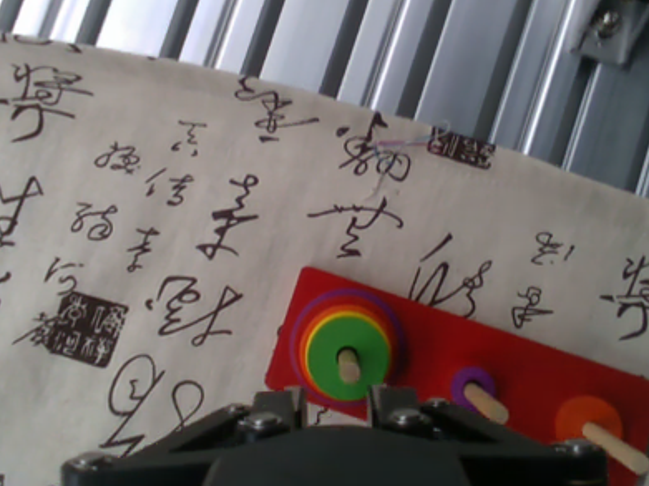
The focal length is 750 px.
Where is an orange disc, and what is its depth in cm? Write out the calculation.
Location: (585, 408)
Endpoints: (556, 419), (617, 415)
Apparent size = √((617 - 556)² + (419 - 415)²) = 61 px
True size ≈ 2.8 cm
Depth = focal length × true size / apparent size = 750 × 2.8 / 61 = 34.4 cm
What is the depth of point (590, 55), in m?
0.377
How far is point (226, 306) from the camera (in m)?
0.359
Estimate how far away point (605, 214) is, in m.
0.364
